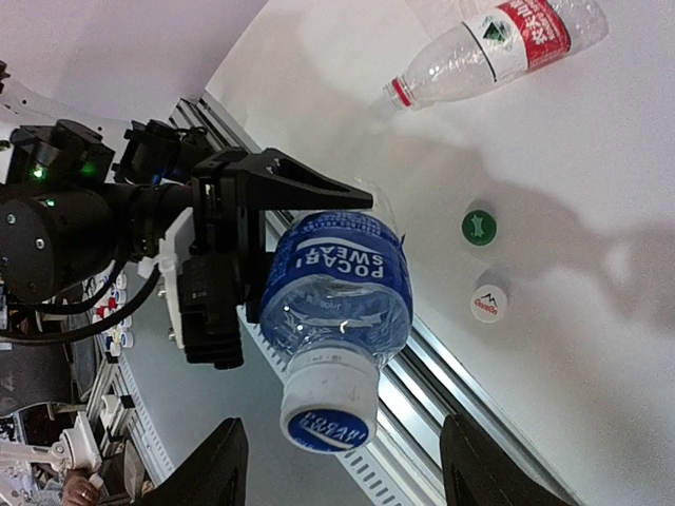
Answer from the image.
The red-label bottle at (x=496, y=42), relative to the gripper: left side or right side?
Right
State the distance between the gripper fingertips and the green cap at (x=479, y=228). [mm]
Roughly 238 mm
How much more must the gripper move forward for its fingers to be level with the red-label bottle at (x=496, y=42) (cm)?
Roughly 23.9 cm
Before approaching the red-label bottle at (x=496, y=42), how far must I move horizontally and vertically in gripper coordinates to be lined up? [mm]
134 mm right; 144 mm up
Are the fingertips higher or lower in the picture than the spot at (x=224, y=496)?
Higher
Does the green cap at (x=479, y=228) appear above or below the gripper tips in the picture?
Above
